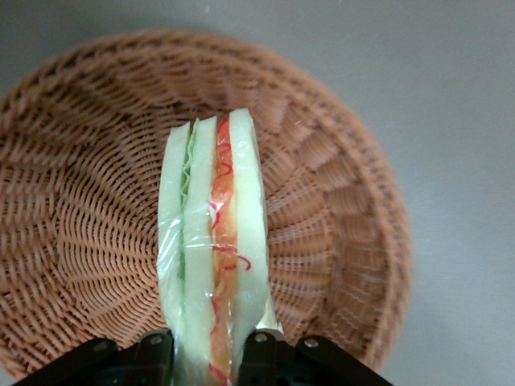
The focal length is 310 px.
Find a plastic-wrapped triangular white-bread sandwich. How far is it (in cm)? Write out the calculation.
Pixel: (212, 213)
Opposite edges: (159, 253), (265, 244)
Span in the image = √((265 - 159)² + (253 - 244)²) = 106 px
Real span ≈ 4.3 cm
Distance = focal length × real span / span in the image = 310 × 4.3 / 106 = 12.6 cm
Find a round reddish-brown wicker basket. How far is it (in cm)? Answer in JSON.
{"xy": [86, 122], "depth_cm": 21.0}
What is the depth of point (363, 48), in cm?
21.7
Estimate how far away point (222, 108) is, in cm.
21.3
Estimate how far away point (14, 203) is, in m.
0.214
